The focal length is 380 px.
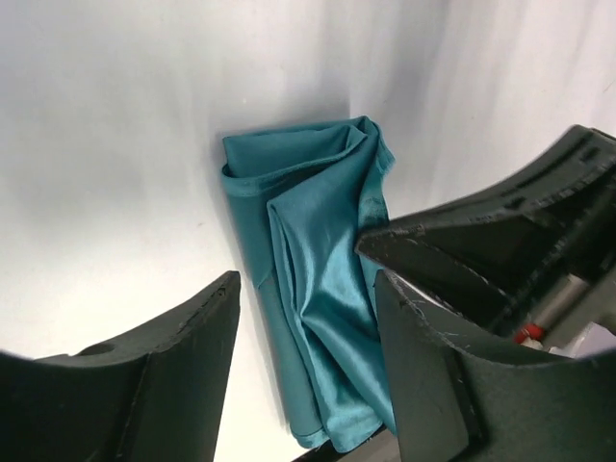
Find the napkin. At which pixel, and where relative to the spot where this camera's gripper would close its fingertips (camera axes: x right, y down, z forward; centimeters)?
[317,240], offset (0.5, -1.3, 3.2)

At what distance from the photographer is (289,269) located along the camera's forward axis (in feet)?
0.647

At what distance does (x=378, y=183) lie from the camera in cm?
19.5

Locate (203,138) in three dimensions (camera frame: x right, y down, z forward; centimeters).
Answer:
(-4.8, -4.1, 16.8)

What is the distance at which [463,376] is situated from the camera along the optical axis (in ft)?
0.213

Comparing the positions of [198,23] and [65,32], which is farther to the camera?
[198,23]

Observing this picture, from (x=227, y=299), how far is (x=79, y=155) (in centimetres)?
8.2

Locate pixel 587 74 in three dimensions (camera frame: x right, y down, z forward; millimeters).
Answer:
(257, -143, 343)

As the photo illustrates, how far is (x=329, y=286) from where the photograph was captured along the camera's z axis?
21.0 centimetres

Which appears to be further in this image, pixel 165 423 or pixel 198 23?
pixel 198 23

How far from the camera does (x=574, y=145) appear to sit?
16.9cm

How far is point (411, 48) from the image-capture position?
0.710 feet

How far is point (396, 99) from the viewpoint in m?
0.225

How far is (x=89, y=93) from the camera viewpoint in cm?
13.7

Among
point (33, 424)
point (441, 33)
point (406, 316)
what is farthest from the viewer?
point (441, 33)

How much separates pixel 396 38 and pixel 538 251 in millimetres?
135

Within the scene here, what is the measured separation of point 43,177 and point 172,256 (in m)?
0.063

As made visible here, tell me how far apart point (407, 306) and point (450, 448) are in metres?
0.038
